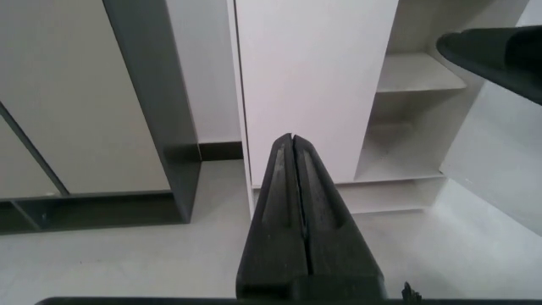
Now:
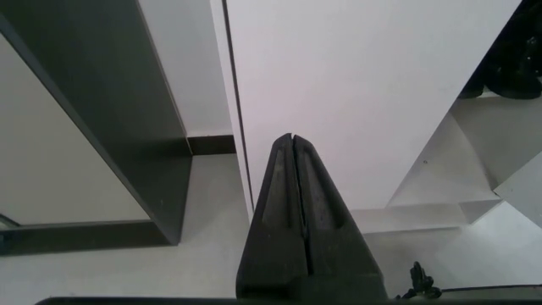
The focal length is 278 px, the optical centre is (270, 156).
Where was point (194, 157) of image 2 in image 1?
[203, 162]
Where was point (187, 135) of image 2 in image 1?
[198, 141]
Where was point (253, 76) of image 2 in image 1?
[250, 60]
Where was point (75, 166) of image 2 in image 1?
[127, 131]
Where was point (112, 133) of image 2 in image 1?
[154, 110]
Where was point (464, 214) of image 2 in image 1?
[425, 198]
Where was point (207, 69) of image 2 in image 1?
[218, 86]
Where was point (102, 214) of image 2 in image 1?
[134, 183]
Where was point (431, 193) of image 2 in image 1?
[391, 172]
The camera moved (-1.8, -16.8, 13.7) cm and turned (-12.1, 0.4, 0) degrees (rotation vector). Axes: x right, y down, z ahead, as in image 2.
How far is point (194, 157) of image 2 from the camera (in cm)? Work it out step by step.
Same point in image 1: (203, 162)
Lens distortion: small
Without the rotation = (203, 162) rotated by (12.1, -0.4, 0) degrees = (200, 103)
Disparity in y = 103 − 157 = -54 px
Pixels from centre = 103 − 156 = -53 px
Depth = (focal length × move down − pixels from centre × move ahead) / disparity = (278 × (-16.8) − (-53) × 13.7) / (-54) = (-4670.4 − (-726.1)) / (-54) = -3944.3 / (-54) = 73.0 cm
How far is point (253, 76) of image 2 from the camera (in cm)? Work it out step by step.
Same point in image 1: (250, 60)
Lens distortion: small
Without the rotation = (250, 60) rotated by (12.1, -0.4, 0) degrees = (246, -12)
Disparity in y = -12 − 76 = -88 px
Pixels from centre = -12 − 156 = -168 px
Depth = (focal length × move down − pixels from centre × move ahead) / disparity = (278 × (-16.8) − (-168) × 13.7) / (-88) = (-4670.4 − (-2301.6)) / (-88) = -2368.8 / (-88) = 26.9 cm
